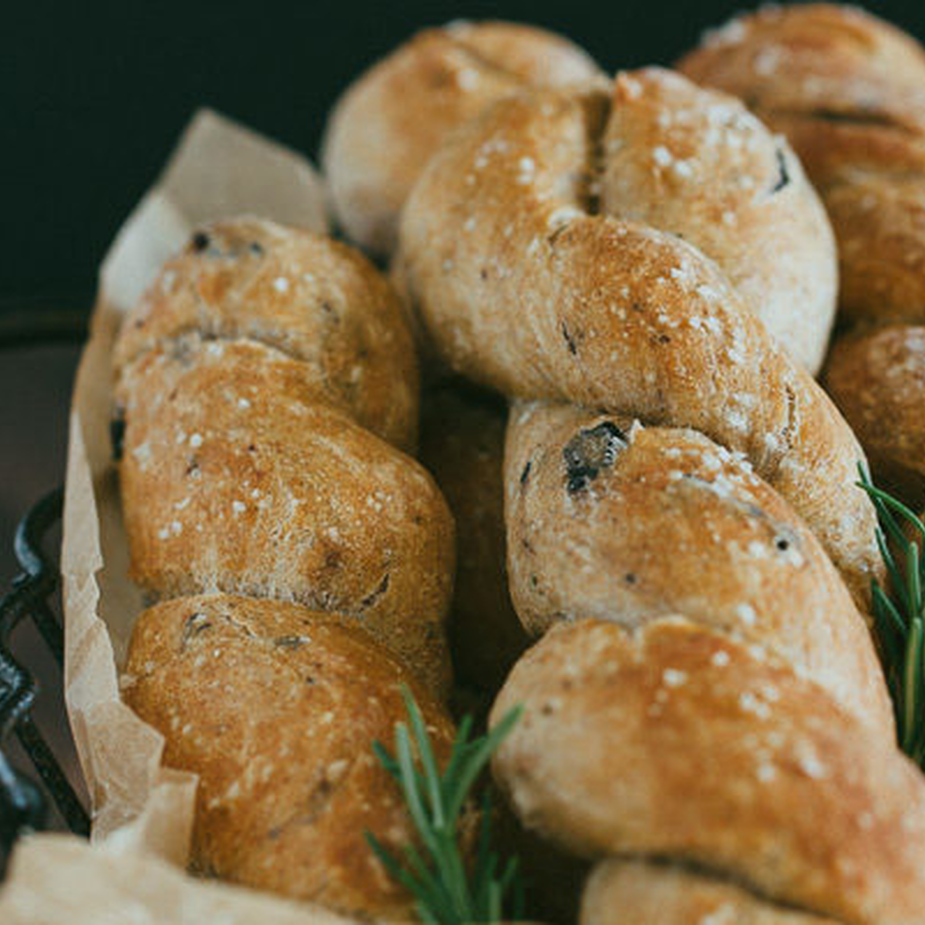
**Question:** Can the hand, opened 9 centimetres, get around the twisted bread @ <280, 553>? True or false?
**Answer:** true

**Question:** What's the depth of the twisted bread @ <280, 553> in this frame?
**Answer:** about 38.7 centimetres

